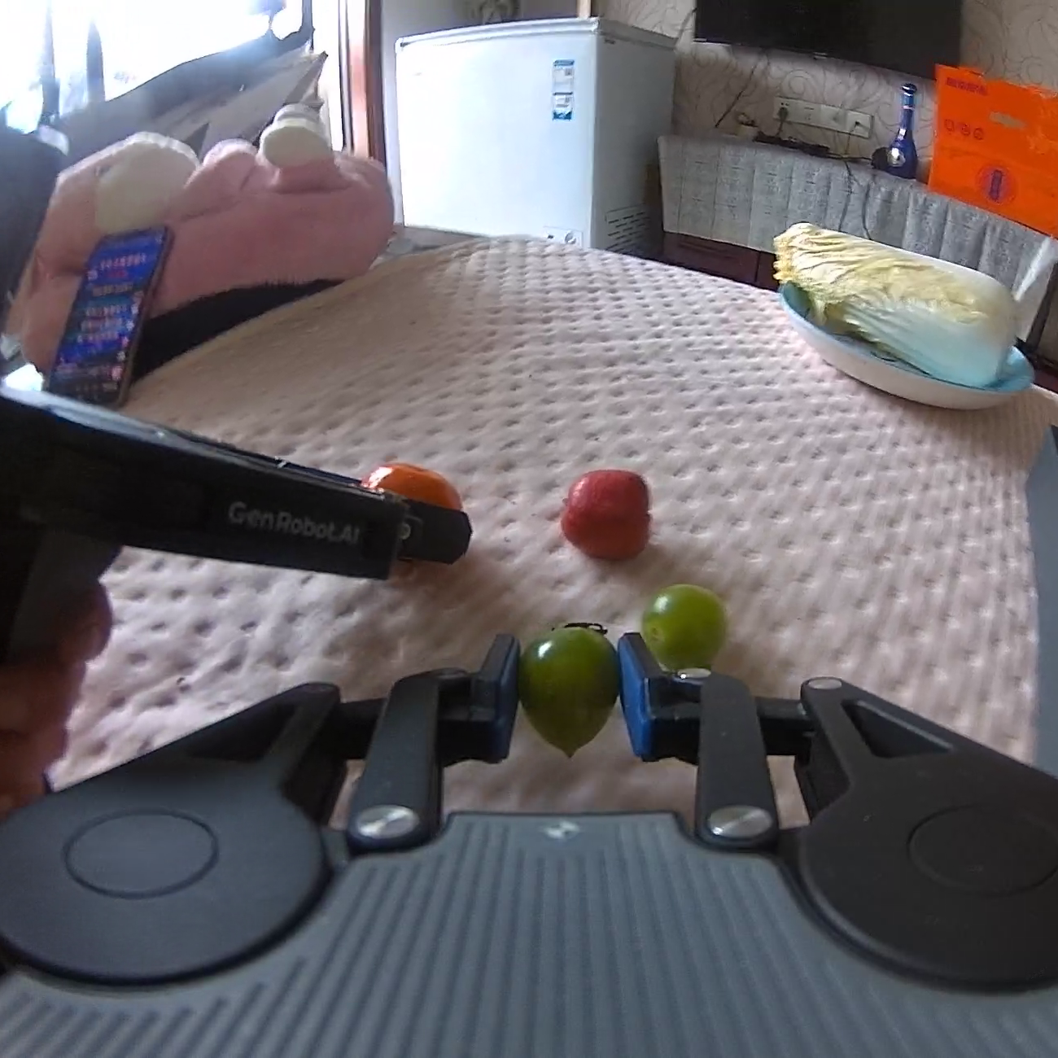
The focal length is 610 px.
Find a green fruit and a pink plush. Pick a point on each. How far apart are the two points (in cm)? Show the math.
Green fruit: at (684, 622), depth ≈ 18.1 cm
Pink plush: at (250, 222), depth ≈ 38.7 cm
Offset across the image ≈ 37.8 cm
Depth offset = 38.7 − 18.1 = 20.6 cm
Straight-line distance = √(offset across the image² + depth offset²) = √(37.8² + 20.6²) = 43.0 cm
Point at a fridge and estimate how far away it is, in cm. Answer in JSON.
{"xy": [525, 126], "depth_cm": 158.9}
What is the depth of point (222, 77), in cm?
84.0
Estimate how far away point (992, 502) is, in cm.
26.2
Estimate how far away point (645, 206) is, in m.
1.88
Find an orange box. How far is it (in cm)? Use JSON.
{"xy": [1004, 141], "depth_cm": 100.7}
